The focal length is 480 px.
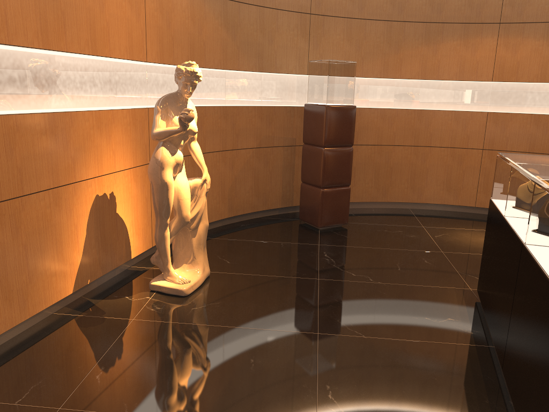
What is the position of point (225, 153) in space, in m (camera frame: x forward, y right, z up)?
(5.63, -0.57, 0.62)

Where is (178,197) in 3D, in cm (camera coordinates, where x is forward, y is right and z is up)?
(382, -77, 7)

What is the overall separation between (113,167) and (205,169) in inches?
29.8

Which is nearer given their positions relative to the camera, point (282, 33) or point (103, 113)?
point (103, 113)

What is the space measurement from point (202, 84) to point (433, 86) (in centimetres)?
334

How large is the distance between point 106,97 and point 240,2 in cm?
236

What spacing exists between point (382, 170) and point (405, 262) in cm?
233

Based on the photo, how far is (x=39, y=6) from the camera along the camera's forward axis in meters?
3.02

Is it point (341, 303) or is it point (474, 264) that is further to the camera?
point (474, 264)

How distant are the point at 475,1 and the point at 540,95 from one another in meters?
1.51

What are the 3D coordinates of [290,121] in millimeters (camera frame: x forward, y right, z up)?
(6215, 207, 1104)

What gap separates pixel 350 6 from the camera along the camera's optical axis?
6.21 meters

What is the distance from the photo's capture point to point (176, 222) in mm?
3879

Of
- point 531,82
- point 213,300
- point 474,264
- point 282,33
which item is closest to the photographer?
point 213,300

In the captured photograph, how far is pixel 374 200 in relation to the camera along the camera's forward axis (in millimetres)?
6956

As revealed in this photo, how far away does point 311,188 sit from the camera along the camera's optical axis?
5.83 metres

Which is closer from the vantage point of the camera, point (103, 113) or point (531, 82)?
point (103, 113)

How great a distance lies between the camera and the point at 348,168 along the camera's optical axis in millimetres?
5773

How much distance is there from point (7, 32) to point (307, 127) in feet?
11.7

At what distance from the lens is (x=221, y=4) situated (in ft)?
17.0

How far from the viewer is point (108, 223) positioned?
395 centimetres

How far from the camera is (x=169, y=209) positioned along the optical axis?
375cm

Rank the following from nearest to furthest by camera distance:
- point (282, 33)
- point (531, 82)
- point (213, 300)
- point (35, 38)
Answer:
point (35, 38) < point (213, 300) < point (282, 33) < point (531, 82)
